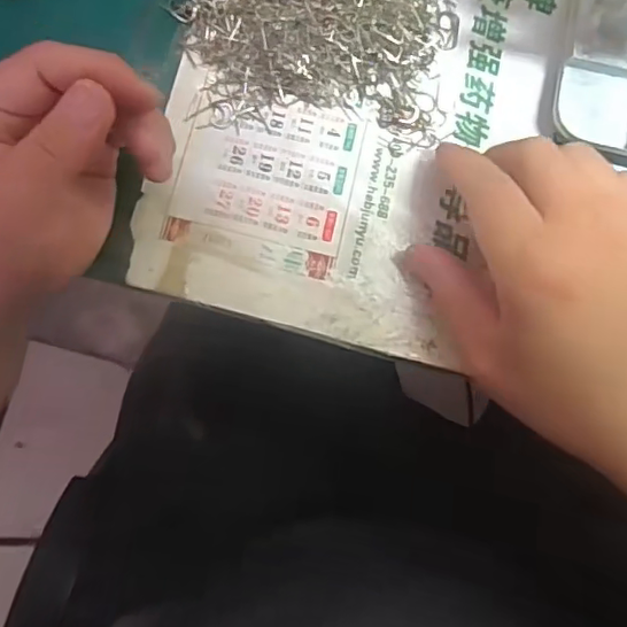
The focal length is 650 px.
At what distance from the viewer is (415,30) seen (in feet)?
1.013

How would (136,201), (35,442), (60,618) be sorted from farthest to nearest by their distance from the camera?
(35,442) → (60,618) → (136,201)

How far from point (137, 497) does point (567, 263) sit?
34.6 cm

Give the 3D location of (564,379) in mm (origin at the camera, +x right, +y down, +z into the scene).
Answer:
(88, 19, 248)

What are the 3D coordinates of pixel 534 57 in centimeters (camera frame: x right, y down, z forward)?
(11.3, -13.1, 31.5)

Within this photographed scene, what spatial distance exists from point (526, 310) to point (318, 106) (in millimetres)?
141

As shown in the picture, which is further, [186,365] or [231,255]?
[186,365]

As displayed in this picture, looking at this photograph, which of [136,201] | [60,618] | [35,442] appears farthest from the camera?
[35,442]

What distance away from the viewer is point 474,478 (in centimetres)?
46.2

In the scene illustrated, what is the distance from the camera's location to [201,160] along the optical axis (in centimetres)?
31.2

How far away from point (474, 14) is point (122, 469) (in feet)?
1.274

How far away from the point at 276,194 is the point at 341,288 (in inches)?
2.14

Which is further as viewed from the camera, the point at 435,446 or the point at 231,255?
the point at 435,446

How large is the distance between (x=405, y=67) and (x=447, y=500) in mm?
283

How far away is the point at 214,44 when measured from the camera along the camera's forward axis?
30.8 centimetres

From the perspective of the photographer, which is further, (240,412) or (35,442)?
(35,442)

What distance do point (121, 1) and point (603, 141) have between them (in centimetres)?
25.2

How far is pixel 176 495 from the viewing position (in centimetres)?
48.0

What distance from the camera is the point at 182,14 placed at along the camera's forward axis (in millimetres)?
309

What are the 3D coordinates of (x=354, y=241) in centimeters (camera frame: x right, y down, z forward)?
(1.9, -3.7, 31.3)

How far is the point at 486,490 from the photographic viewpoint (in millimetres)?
460

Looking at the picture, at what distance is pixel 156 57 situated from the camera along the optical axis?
31.1 cm

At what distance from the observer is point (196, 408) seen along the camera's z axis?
489 millimetres
